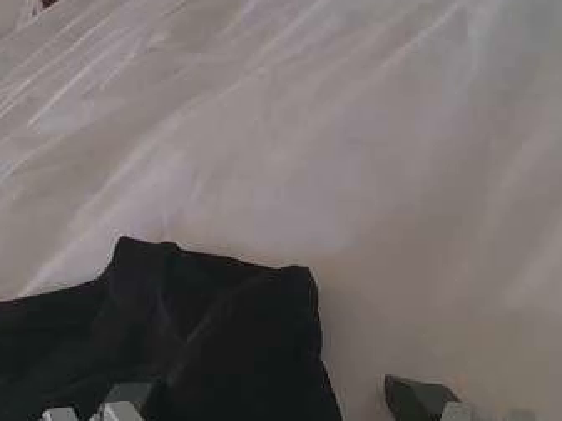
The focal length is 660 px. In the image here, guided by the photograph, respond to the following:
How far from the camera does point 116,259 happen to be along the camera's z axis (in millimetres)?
287

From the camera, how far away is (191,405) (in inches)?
7.46

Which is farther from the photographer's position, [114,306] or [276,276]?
[114,306]

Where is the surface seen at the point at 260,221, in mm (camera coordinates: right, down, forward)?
(-10, 5, 295)

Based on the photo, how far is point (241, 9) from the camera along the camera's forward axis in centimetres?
67.6

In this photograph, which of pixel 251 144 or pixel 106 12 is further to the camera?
pixel 106 12

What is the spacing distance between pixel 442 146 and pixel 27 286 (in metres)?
0.212

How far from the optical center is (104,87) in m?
0.583

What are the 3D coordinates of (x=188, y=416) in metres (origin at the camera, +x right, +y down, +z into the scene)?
(-0.027, 0.060, 0.187)

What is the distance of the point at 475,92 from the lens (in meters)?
0.329

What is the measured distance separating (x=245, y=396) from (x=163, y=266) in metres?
0.089

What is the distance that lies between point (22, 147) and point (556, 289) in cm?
43.5

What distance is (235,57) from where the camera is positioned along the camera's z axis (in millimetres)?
527

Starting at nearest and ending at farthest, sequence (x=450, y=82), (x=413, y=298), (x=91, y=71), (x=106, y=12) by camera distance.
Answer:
(x=413, y=298), (x=450, y=82), (x=91, y=71), (x=106, y=12)

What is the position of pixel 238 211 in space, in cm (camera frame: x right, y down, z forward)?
(-2.0, 0.1, 30.7)

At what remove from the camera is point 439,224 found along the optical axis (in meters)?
0.259

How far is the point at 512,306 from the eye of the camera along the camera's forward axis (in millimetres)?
210

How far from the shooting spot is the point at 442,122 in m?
0.316

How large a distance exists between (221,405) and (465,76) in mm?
228

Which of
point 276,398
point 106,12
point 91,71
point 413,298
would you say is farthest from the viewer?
point 106,12

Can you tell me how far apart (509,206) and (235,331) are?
0.119 m

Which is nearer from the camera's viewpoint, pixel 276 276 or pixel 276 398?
pixel 276 398

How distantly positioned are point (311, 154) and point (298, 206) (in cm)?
4.1
